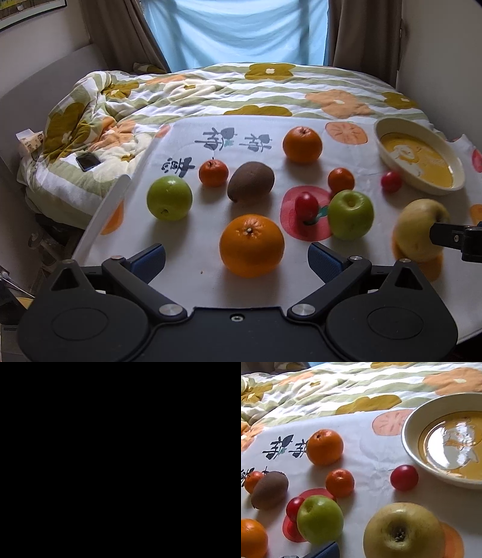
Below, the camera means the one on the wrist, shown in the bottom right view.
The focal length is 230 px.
Question: Quick one: the red tomato at 404,476 nearer the lens than the spot at 249,410? Return a boolean.
Answer: true

Question: Quick one: depth of the yellow apple at 404,541? Answer in cm.
Answer: 17.0

Question: From where this photo was taken, how far away is the floral quilt at 377,377? Answer in cm.
Answer: 103.3

Question: Is the spot at 477,435 farther from the camera than the spot at 473,513, or is it the other way around?
Answer: spot at 477,435

Question: What's the distance from my viewpoint to the green apple at 320,522? Answer in cm.
Answer: 22.9

Question: whats closer to the camera the spot at 391,362 or the spot at 371,415
Answer: spot at 371,415

Question: From this vantage point, how far off is the spot at 330,452? Answer in cm.
Answer: 33.9

